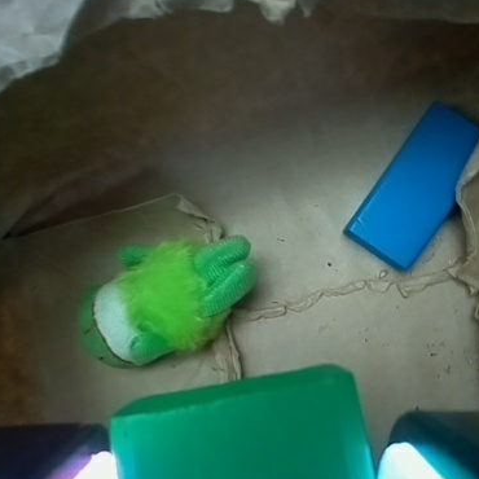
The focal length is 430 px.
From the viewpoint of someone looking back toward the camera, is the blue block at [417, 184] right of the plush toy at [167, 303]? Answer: No
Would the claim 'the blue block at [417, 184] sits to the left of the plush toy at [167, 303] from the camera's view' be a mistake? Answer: Yes
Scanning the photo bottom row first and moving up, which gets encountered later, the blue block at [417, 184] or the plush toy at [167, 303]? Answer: The blue block
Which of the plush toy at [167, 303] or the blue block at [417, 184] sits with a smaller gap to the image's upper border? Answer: The blue block
